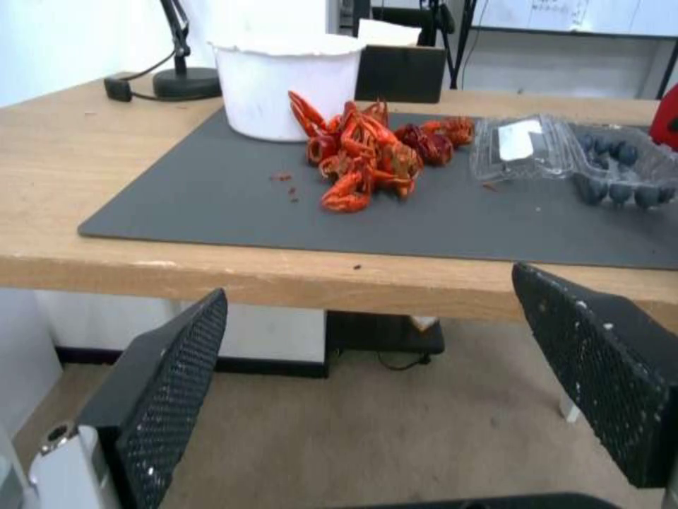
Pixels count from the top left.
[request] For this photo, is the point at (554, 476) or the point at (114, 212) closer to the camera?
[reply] point at (114, 212)
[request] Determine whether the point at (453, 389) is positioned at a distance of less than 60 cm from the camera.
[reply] No.
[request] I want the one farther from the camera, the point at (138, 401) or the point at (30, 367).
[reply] point at (30, 367)
